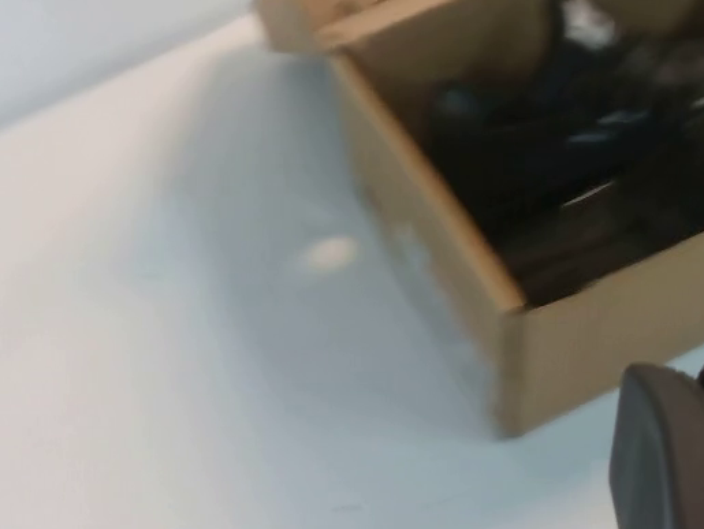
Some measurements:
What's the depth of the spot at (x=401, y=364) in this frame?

approx. 48.2 centimetres

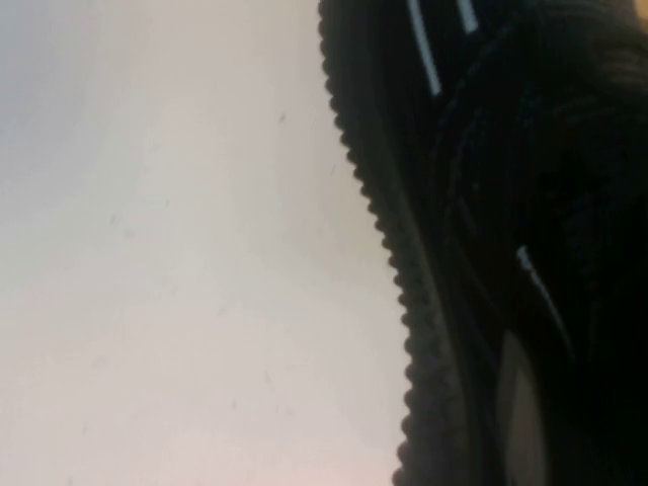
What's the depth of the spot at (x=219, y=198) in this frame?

approx. 36.1 centimetres

